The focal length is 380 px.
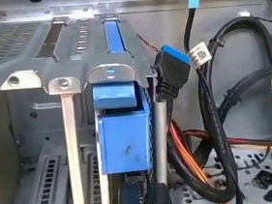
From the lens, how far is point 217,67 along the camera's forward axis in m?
0.321

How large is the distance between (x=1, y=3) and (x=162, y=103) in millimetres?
174

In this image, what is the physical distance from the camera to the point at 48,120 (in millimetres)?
323

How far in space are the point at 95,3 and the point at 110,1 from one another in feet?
0.039

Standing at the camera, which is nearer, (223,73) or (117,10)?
(117,10)

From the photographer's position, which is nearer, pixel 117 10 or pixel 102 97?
pixel 102 97

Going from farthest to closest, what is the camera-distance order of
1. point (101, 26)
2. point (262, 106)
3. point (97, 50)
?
point (262, 106)
point (101, 26)
point (97, 50)

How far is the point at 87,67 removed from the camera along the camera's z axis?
0.157 m

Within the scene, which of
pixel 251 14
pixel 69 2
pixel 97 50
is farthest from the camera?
pixel 251 14

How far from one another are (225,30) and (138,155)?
17.0 cm

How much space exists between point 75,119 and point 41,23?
5.32 inches

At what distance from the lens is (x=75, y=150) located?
16.3 centimetres

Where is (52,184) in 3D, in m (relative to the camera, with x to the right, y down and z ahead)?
(-0.063, 0.062, 0.286)

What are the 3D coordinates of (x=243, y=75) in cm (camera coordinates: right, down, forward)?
(9.0, -2.2, 32.6)

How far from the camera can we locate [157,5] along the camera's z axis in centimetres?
29.5

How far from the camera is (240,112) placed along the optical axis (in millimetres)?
339

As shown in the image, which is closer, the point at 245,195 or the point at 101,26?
the point at 101,26

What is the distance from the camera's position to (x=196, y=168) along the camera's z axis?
0.868 feet

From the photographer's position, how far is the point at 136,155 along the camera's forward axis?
0.163m

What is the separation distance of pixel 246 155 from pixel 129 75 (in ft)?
0.769

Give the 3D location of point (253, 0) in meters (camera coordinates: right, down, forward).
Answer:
(0.092, -0.080, 0.302)

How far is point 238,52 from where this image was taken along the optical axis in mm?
318

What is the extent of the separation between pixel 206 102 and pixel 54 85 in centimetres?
16.1
